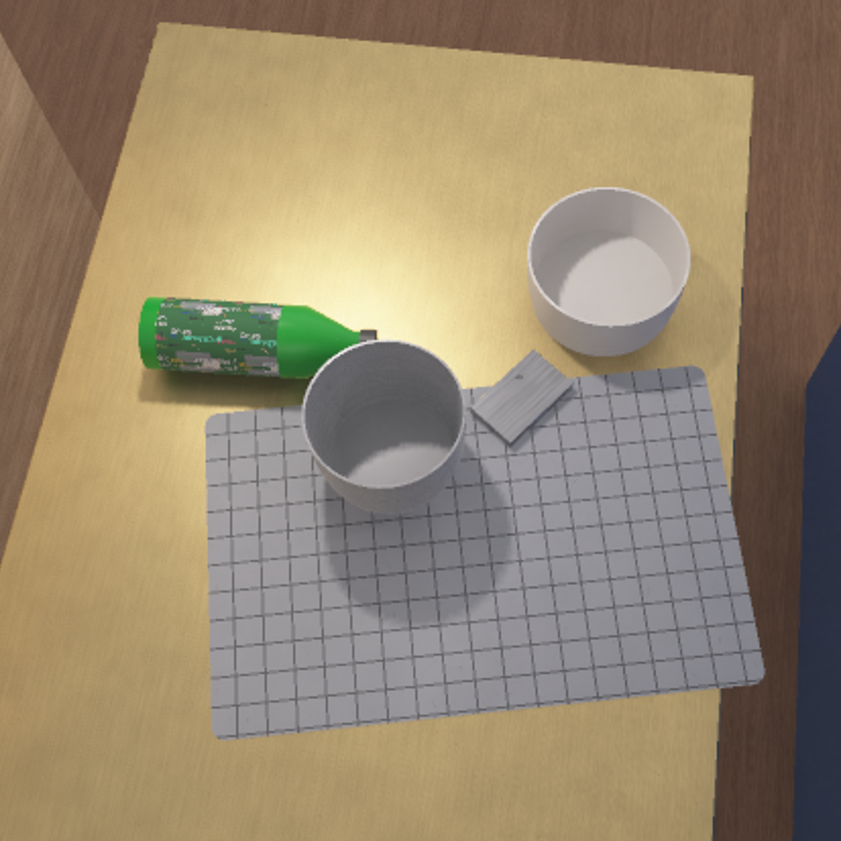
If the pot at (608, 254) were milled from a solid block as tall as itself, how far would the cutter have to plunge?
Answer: 57 mm
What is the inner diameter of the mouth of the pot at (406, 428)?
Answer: 126 mm
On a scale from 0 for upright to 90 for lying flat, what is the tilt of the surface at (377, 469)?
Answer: 90 degrees
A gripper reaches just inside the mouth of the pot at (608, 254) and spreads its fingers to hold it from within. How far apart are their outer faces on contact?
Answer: 136 mm
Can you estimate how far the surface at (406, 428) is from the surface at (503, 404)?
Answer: 88 mm
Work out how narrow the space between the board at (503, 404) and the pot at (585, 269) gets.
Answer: 22 mm
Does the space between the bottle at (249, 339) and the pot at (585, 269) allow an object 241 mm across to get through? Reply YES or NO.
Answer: NO
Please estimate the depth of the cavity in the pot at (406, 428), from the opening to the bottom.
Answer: 89 mm
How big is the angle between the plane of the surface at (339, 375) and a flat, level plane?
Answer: 87 degrees
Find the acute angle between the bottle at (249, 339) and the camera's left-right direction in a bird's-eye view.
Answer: 5 degrees
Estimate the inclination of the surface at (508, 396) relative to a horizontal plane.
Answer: 0 degrees
